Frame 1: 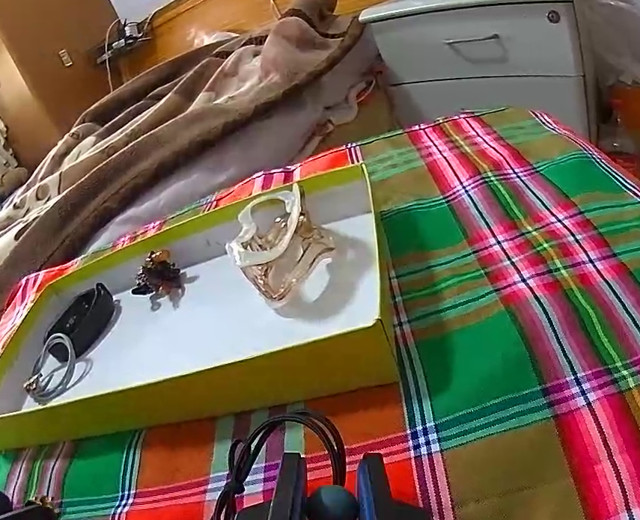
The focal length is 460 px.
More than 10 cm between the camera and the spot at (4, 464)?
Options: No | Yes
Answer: Yes
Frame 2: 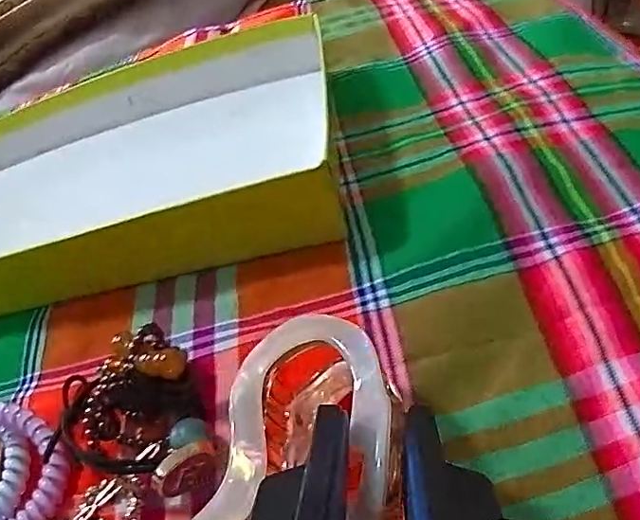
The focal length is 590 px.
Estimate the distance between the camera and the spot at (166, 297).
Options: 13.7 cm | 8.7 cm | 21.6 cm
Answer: 21.6 cm
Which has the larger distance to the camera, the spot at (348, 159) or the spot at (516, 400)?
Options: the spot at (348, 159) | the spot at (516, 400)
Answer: the spot at (348, 159)
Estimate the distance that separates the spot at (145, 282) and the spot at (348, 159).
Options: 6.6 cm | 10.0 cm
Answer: 10.0 cm
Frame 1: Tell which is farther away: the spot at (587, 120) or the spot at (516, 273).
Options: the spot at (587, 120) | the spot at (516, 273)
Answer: the spot at (587, 120)
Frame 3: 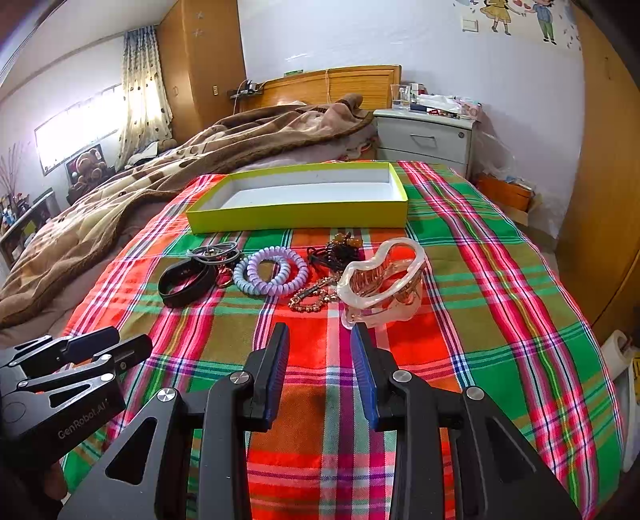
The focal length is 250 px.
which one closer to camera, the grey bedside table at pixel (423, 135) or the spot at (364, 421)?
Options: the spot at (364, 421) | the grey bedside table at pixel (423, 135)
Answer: the spot at (364, 421)
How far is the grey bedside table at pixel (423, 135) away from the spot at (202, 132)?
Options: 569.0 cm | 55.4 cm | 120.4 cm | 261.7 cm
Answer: 120.4 cm
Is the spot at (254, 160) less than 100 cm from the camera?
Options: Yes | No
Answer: Yes
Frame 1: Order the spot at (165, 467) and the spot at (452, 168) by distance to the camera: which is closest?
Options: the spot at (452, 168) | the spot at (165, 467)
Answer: the spot at (165, 467)
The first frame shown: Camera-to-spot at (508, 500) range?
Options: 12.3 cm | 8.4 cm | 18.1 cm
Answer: 12.3 cm
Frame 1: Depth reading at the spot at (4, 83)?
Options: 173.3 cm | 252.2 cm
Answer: 173.3 cm
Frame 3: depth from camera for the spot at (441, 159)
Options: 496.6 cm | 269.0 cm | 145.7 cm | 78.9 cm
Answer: 78.9 cm
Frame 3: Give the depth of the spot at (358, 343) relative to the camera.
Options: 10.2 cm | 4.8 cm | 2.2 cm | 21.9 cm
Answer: 10.2 cm
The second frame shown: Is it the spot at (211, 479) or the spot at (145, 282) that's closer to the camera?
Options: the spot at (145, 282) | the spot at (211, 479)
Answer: the spot at (211, 479)
